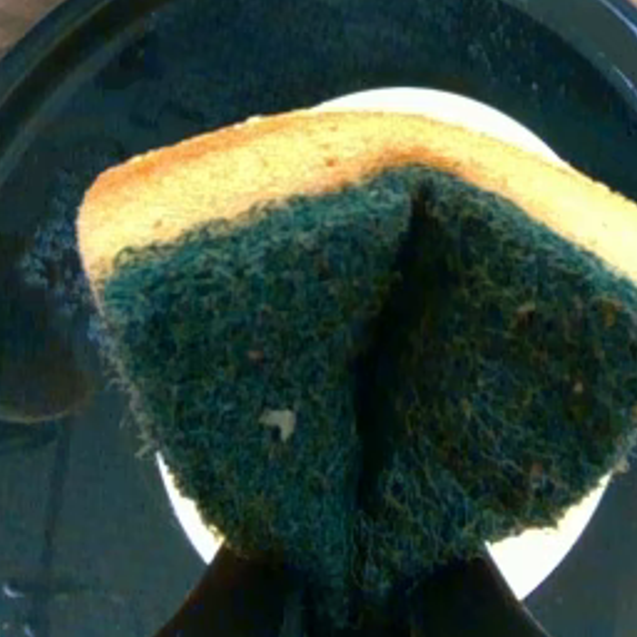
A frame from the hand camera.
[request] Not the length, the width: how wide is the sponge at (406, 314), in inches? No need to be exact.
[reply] The sponge at (406, 314): about 2 in.
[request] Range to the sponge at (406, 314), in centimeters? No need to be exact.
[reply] The sponge at (406, 314) sits about 7 cm away.
